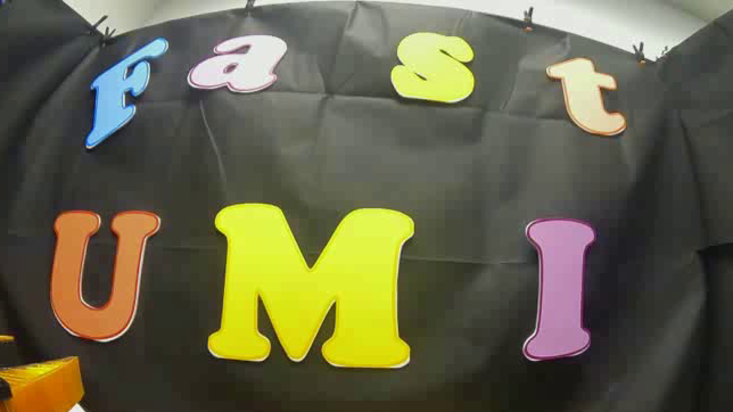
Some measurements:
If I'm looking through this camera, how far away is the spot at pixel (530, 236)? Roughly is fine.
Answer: 607 mm
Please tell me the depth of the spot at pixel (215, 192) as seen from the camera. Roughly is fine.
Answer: 653 mm
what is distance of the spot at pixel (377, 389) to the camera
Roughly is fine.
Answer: 527 mm
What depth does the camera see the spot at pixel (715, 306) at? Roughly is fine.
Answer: 505 mm
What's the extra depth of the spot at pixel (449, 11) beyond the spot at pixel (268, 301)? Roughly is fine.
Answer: 321 mm
